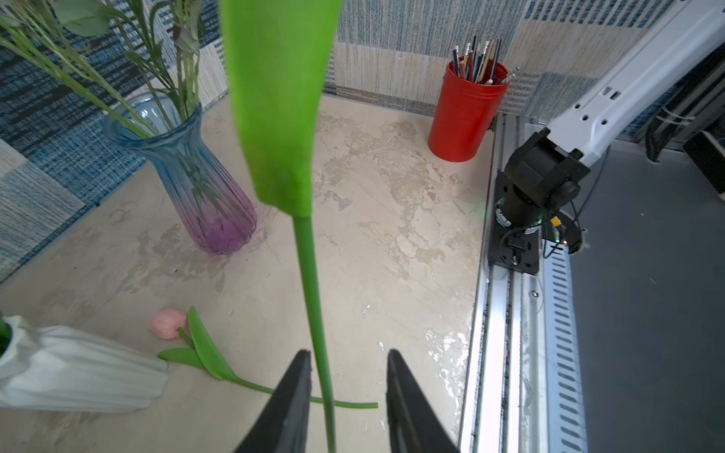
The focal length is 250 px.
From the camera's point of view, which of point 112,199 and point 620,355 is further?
point 112,199

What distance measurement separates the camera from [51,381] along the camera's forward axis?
205 millimetres

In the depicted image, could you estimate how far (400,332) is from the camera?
13.95 inches

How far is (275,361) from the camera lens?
0.334 m

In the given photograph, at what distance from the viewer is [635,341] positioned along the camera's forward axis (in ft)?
1.110

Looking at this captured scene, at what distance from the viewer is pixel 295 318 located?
0.366 m

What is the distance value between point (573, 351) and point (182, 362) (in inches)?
20.28

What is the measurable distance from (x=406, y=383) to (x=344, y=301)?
1.015 ft

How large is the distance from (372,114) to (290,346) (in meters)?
0.538

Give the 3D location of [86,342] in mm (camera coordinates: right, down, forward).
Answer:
(-243, 107, 233)

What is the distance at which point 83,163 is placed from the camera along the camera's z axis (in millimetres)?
497

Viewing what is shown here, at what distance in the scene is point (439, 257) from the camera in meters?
0.419

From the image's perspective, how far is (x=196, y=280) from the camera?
1.329 ft

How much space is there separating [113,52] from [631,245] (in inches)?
39.56

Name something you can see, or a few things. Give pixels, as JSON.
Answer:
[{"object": "blue-purple glass vase", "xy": [203, 184]}]

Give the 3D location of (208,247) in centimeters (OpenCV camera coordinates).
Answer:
(-23.1, 4.2, 41.4)

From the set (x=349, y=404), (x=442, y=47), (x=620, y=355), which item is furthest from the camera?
(x=442, y=47)

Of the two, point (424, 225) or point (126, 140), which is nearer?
point (126, 140)
